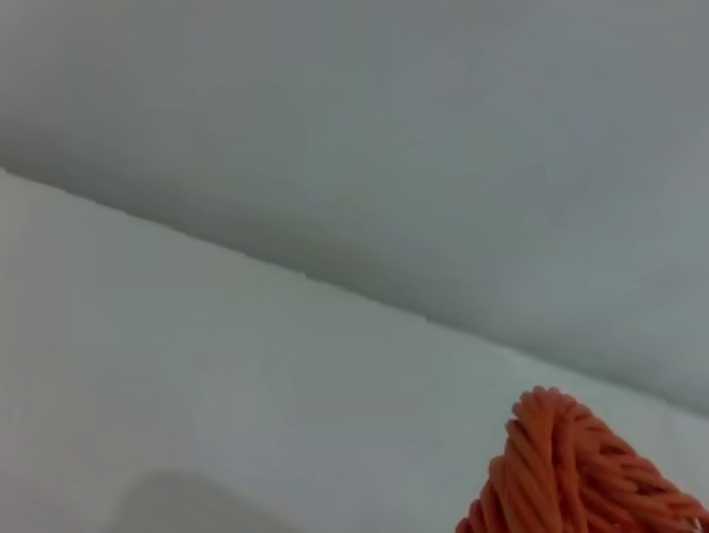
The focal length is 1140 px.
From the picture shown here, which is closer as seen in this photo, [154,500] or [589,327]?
[154,500]

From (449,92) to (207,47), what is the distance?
9.7 centimetres

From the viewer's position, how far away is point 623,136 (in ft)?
1.589

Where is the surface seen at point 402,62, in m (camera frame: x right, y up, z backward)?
(0.018, 0.076, -0.434)

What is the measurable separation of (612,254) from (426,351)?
0.333 feet

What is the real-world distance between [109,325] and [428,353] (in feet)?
0.560

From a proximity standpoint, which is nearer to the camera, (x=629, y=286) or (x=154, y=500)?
(x=154, y=500)

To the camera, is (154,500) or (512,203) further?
(512,203)

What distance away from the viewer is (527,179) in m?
0.496

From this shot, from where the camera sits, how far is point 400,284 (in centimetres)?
54.0

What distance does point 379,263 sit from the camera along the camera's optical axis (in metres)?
0.525

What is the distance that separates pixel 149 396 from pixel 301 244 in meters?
0.139

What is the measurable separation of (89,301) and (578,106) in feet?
0.685

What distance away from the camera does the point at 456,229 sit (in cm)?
51.5

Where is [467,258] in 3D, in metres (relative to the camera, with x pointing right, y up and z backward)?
(0.052, 0.004, -0.532)

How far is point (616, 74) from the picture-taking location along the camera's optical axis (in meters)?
0.456

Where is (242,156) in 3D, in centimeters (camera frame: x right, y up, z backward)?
(-4.5, 4.4, -45.9)

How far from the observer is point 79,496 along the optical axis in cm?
34.1

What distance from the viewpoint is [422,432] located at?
475mm

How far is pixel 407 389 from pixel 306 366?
2.20 inches

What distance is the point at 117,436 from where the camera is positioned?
1.202 ft
